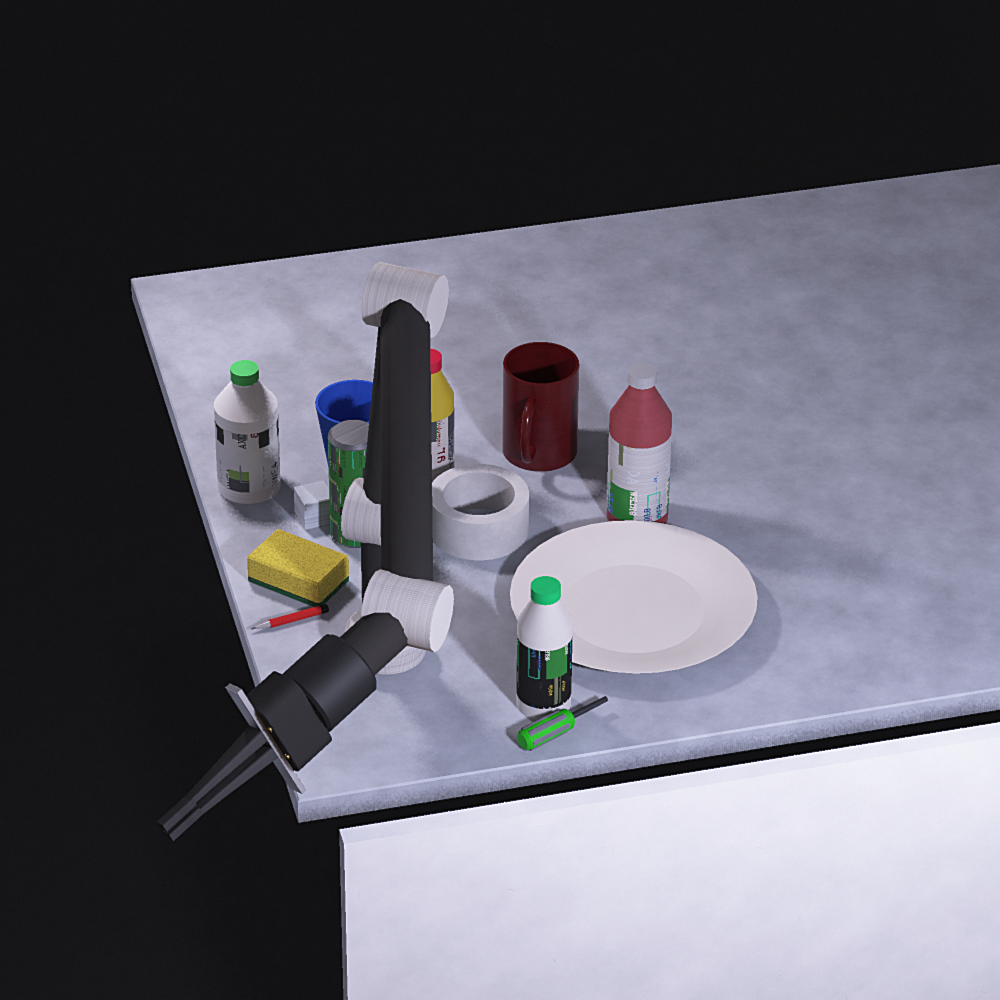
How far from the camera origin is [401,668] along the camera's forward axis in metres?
3.905

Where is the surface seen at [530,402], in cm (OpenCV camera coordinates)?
(3.2, -10.4, 412.2)

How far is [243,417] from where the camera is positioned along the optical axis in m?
4.076

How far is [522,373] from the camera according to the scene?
420.2 centimetres

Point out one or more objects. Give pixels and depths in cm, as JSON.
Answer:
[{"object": "sponge", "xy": [298, 568], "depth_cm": 399.6}, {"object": "cube", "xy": [312, 504], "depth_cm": 408.6}]

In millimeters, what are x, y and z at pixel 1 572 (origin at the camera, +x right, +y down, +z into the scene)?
(-700, 102, 5440)

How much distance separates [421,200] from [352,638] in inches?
110.74

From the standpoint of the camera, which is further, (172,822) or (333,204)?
(333,204)

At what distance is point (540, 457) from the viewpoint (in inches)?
164.53

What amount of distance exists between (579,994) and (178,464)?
216.4cm

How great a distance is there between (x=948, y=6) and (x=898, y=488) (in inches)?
107.61

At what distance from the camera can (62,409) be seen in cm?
575.8

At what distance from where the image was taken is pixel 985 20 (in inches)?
264.03

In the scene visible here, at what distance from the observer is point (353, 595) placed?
13.171 ft

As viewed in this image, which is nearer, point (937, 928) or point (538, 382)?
point (937, 928)

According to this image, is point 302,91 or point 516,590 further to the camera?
point 302,91

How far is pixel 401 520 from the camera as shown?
3.555 metres

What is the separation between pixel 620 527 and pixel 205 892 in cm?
107.9
